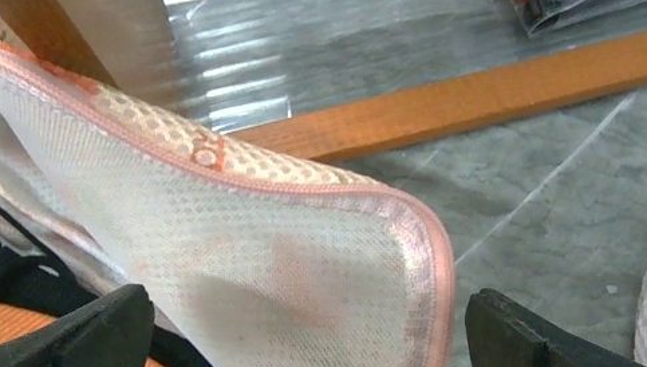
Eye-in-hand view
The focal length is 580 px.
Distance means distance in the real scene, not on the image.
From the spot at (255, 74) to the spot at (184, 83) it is 0.03 m.
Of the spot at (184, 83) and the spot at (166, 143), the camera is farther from the spot at (184, 83).
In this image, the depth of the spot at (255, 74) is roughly 0.26 m.
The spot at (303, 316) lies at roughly 0.15 m from the camera.
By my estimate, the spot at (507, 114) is 0.23 m from the camera.
